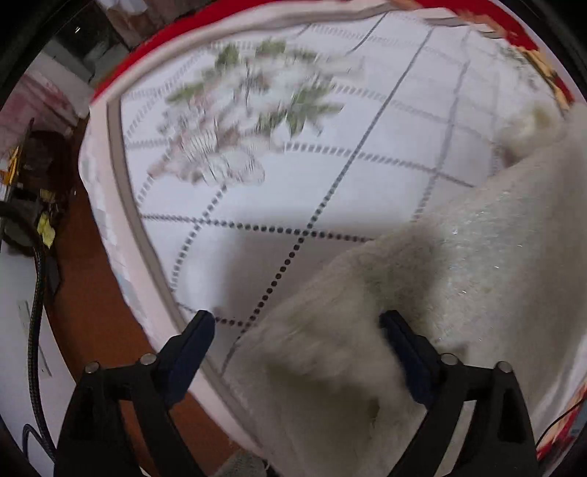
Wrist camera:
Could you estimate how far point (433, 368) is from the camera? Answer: 6.3 cm.
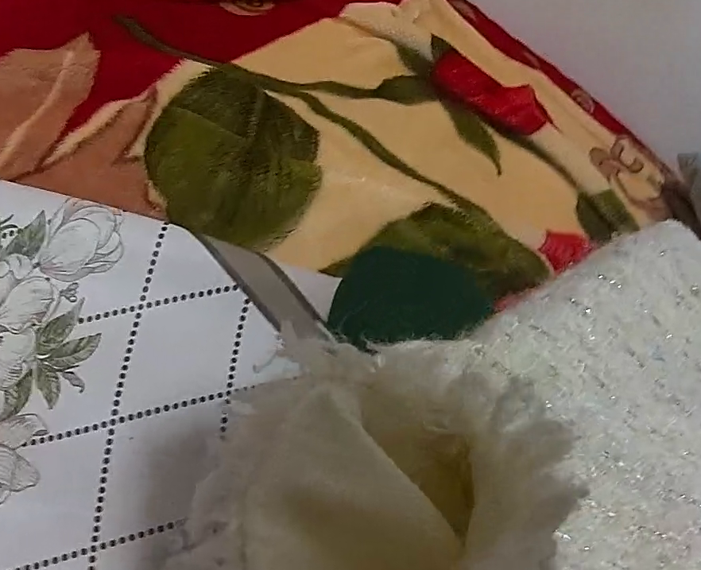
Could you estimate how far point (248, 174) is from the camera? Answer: 31.2 cm.
